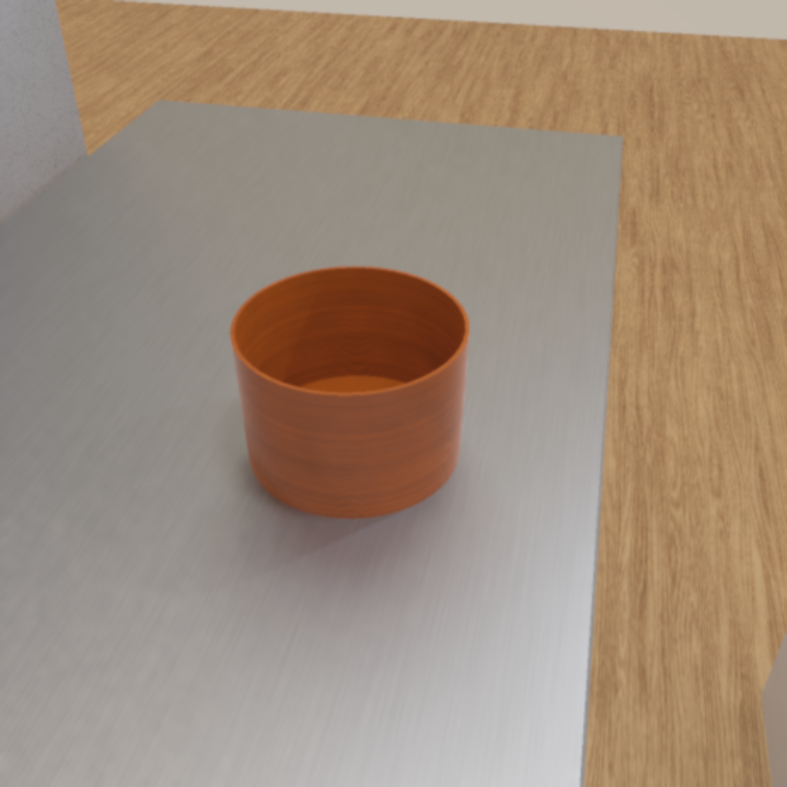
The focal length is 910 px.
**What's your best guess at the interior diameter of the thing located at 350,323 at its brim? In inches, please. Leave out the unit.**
5.2

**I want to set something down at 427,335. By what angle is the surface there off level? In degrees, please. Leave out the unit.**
89

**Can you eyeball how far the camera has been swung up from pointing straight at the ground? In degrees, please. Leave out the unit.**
53

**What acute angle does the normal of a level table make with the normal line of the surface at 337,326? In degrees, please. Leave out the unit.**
89

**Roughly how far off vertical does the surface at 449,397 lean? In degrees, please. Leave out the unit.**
1

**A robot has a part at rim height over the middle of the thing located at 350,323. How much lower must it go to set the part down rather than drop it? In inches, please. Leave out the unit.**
3.3

